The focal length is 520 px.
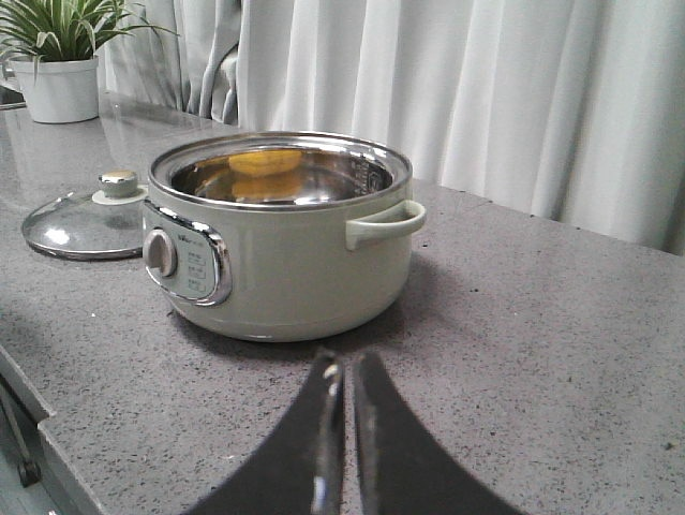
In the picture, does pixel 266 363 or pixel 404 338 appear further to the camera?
pixel 404 338

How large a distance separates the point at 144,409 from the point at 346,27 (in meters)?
0.730

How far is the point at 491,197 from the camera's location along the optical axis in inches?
30.69

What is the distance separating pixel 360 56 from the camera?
2.879 ft

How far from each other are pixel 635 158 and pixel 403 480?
67.9 cm

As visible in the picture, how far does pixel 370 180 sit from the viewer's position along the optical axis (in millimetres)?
540

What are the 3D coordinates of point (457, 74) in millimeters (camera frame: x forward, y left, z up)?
(768, -169, 269)

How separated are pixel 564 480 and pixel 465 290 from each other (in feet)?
0.772

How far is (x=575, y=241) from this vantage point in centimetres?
64.9

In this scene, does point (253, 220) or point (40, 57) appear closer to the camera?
point (253, 220)

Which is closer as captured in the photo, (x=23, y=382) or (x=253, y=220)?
(x=253, y=220)

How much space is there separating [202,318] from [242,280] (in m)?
0.060

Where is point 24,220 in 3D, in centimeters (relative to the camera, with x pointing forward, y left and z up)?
(66.6, 39.8, 4.6)

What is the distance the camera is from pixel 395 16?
0.810 metres

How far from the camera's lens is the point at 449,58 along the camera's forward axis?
76.2cm

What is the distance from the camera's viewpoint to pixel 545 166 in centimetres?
71.3

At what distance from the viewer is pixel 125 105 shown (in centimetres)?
135.9

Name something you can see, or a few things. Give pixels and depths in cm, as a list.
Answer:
- white planter (62, 89): 112.9 cm
- green plant (62, 27): 110.6 cm
- pot (280, 240): 39.1 cm
